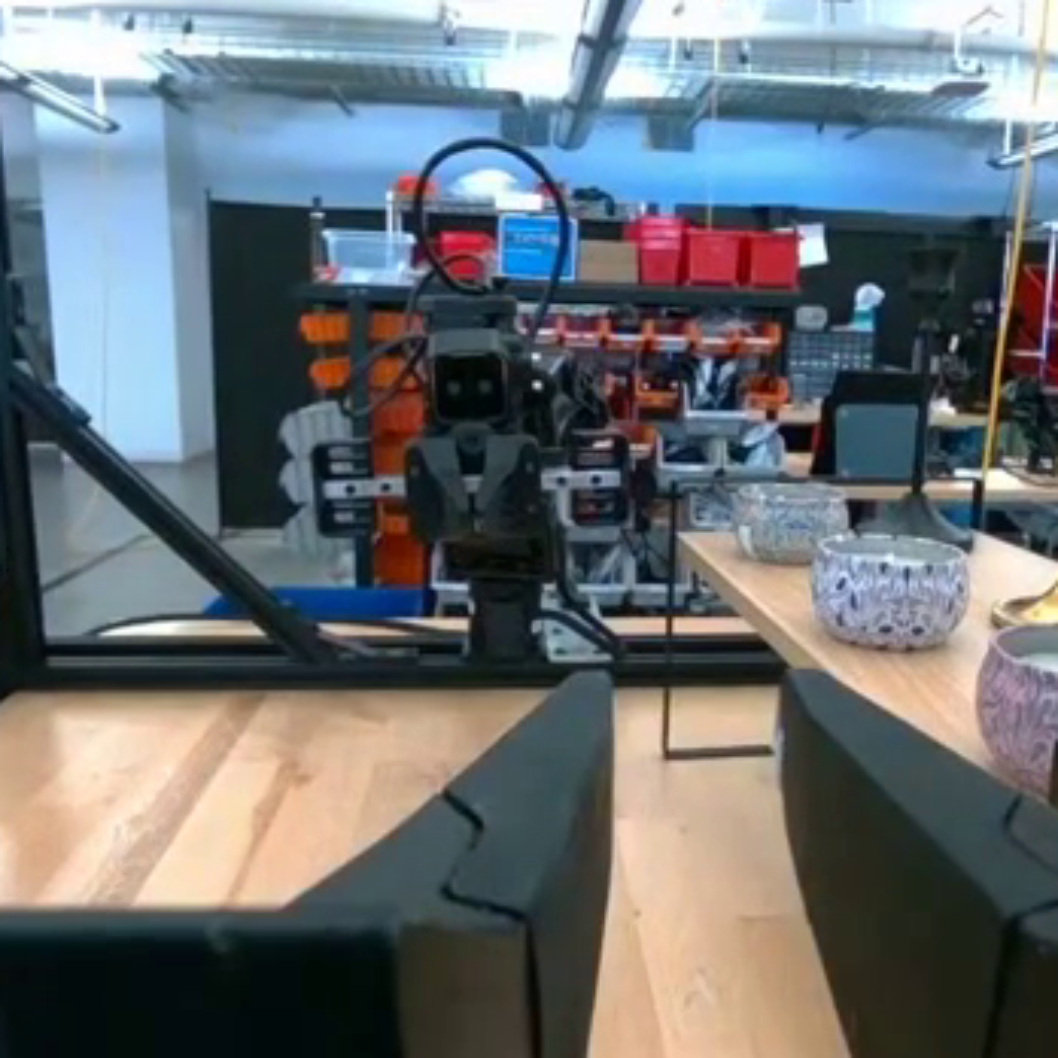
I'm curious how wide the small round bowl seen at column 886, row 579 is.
5.9 cm
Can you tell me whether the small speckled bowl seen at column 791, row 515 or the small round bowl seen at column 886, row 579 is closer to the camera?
the small round bowl
